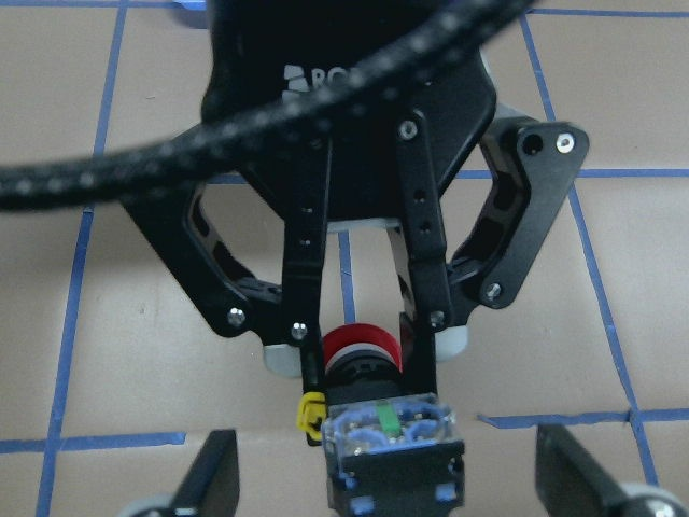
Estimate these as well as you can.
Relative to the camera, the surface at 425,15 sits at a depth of 104 millimetres.
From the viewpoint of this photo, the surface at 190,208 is 138 millimetres away.
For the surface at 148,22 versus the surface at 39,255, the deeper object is the surface at 148,22.
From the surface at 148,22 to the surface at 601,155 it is 525 millimetres.
